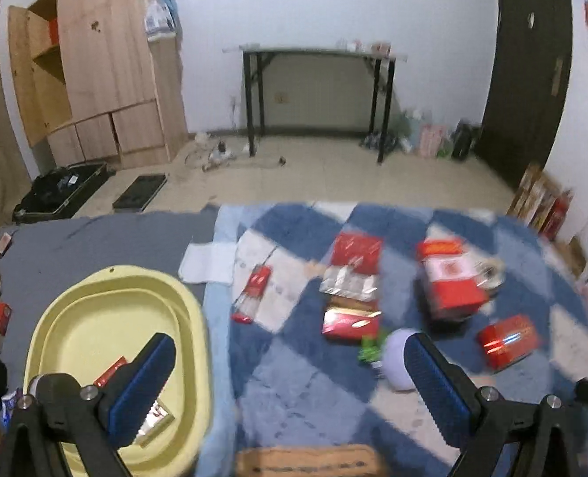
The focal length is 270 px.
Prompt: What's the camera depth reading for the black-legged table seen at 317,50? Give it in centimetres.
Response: 117.4 cm

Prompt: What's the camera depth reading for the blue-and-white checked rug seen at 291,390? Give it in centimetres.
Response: 23.5 cm

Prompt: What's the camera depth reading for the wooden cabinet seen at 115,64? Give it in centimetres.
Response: 112.1 cm

